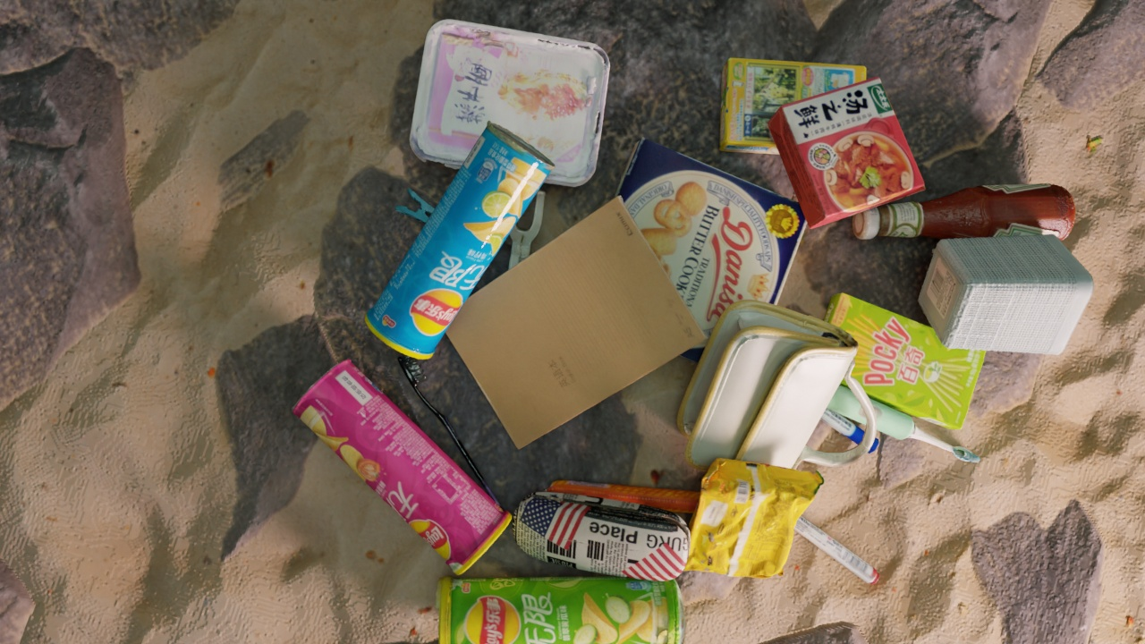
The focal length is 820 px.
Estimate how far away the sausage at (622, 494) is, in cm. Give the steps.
Endpoints: (547, 488), (698, 503)
Real size ≈ 14.4 cm
Apparent size = √((698 - 547)² + (503 - 488)²) = 152 px
Depth = focal length · real size / apparent size = 820 · 14.4 / 152 = 77.7 cm
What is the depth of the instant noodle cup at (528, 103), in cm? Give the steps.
Endpoints: (417, 88), (603, 118)
Real size ≈ 18.0 cm
Apparent size = √((603 - 417)² + (118 - 88)²) = 188 px
Depth = focal length · real size / apparent size = 820 · 18.0 / 188 = 78.5 cm
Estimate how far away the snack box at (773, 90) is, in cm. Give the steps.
Endpoints: (724, 68), (867, 76)
Real size ≈ 14.2 cm
Apparent size = √((867 - 724)² + (76 - 68)²) = 143 px
Depth = focal length · real size / apparent size = 820 · 14.2 / 143 = 81.4 cm
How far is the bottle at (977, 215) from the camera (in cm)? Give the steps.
Endpoints: (852, 217), (1074, 216)
Real size ≈ 21.7 cm
Apparent size = √((1074 - 852)² + (217 - 216)²) = 222 px
Depth = focal length · real size / apparent size = 820 · 21.7 / 222 = 80.2 cm
